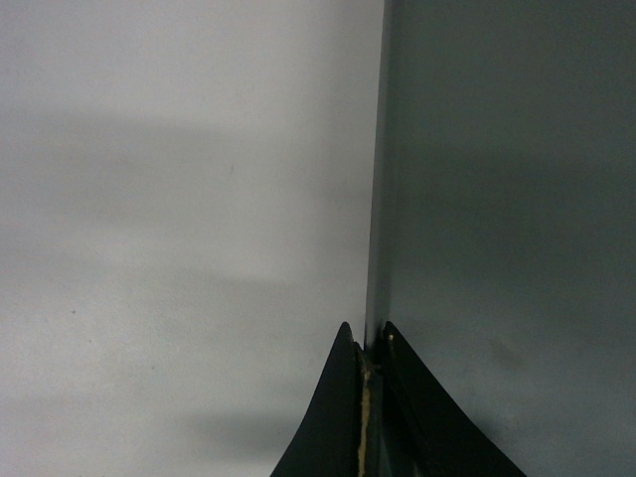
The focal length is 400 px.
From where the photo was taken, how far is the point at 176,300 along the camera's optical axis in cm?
13.0

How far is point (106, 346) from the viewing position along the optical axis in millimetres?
130

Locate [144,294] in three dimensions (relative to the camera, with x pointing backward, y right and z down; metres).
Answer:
(-0.130, -0.059, 0.015)

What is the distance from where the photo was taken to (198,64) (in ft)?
0.43

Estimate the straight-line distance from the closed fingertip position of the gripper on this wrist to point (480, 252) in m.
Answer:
0.04

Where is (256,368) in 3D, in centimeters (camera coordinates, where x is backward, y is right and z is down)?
(-13.1, -2.3, 4.0)

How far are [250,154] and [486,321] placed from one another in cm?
8.7

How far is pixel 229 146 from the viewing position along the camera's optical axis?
13.0 centimetres

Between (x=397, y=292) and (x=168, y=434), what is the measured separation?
89mm

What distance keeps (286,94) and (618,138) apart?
10.0cm

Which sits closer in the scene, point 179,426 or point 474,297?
point 474,297

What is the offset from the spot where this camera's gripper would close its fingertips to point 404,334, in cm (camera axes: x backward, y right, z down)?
(-1.0, 1.3, 0.1)

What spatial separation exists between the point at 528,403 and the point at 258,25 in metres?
0.14

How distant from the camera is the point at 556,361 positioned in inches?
4.30

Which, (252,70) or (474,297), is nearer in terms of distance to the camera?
(474,297)

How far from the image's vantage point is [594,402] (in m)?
0.11

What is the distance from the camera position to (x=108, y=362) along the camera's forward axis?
5.12 inches

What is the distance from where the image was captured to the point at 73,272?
0.424 feet

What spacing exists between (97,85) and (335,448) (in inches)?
5.09

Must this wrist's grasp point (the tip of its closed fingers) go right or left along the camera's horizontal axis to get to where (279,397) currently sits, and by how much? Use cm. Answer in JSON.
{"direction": "left", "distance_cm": 2.4}

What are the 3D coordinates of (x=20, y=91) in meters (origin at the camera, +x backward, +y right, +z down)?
(-0.126, -0.096, -0.049)

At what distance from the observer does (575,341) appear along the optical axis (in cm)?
11.0

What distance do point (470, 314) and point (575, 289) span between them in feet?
0.10

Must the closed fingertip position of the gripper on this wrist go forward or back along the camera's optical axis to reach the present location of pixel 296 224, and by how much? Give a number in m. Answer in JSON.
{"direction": "forward", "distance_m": 0.029}
